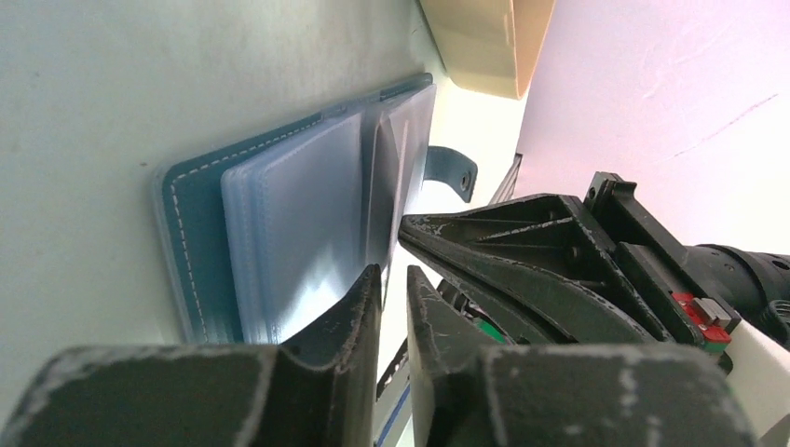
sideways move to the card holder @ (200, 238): left by 45 mm
